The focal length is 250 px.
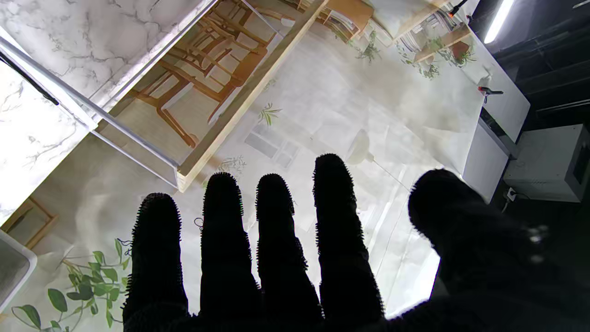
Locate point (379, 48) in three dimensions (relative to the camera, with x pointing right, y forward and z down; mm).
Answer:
(355, 986, -470)

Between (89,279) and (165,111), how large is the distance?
0.445 meters

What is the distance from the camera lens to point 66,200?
1.875ft

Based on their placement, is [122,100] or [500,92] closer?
[122,100]

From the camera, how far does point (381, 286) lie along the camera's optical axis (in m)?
0.777

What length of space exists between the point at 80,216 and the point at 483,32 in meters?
1.822

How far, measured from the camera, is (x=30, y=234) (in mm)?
540

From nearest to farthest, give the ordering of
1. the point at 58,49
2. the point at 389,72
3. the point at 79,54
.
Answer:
1. the point at 58,49
2. the point at 79,54
3. the point at 389,72

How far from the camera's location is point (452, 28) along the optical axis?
1.201 m

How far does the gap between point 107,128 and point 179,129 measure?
169 mm

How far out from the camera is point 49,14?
0.220 meters

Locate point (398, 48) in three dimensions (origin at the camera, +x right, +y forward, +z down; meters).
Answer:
(0.452, 1.029, -0.493)

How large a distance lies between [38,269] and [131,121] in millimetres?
386

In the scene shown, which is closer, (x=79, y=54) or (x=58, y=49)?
(x=58, y=49)

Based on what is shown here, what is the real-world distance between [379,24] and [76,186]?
114.9 centimetres

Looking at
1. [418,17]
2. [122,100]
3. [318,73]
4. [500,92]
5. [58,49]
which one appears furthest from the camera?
[500,92]

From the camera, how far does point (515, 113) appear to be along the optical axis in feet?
4.286

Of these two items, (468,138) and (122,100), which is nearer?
(122,100)

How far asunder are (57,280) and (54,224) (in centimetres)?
12.1

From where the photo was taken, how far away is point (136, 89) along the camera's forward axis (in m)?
0.695

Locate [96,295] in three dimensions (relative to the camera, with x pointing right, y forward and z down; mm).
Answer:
(-424, 550, 281)

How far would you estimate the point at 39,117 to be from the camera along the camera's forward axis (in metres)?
0.295

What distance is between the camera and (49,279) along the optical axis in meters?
0.533
